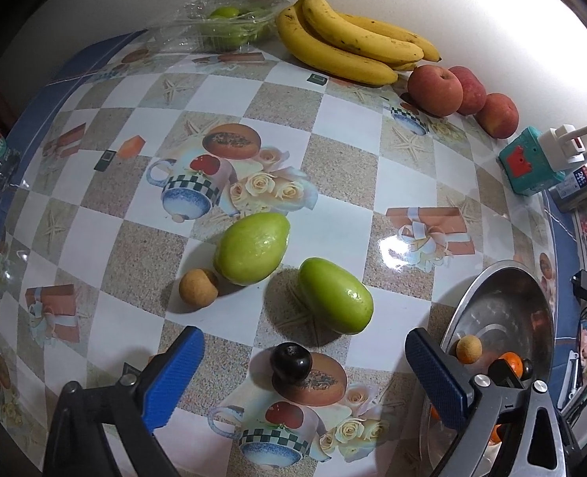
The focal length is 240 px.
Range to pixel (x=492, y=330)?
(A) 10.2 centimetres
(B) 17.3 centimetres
(B)
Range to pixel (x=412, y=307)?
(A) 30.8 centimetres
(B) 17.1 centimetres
(B)
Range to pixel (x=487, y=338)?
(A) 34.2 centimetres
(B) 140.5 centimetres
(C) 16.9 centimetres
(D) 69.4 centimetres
(C)
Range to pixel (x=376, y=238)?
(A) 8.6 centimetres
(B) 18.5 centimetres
(B)
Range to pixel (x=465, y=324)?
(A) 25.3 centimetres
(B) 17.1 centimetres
(B)
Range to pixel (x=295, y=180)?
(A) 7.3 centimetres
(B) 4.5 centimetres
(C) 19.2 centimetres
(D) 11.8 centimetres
(C)
